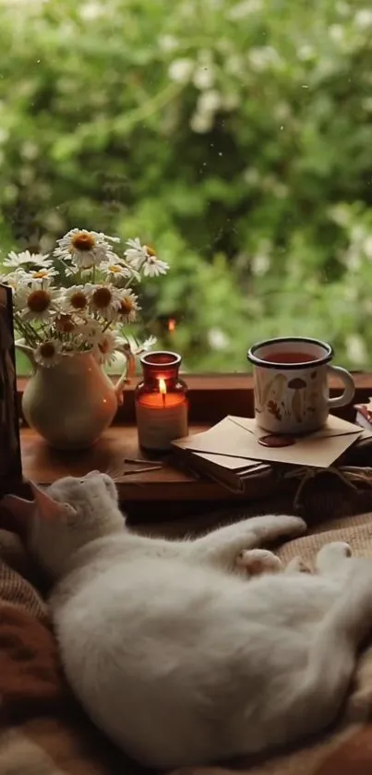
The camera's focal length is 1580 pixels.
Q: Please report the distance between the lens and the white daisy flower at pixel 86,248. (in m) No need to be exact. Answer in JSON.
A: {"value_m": 1.51}
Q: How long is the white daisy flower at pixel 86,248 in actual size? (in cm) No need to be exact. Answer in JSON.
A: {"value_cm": 5}
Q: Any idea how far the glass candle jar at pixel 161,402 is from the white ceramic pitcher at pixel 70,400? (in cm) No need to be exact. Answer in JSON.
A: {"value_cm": 9}
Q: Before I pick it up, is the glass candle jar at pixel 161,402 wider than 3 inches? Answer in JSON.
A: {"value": false}
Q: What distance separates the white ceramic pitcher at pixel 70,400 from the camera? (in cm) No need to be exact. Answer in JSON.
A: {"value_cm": 155}
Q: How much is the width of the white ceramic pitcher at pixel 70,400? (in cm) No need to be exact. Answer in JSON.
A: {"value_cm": 12}
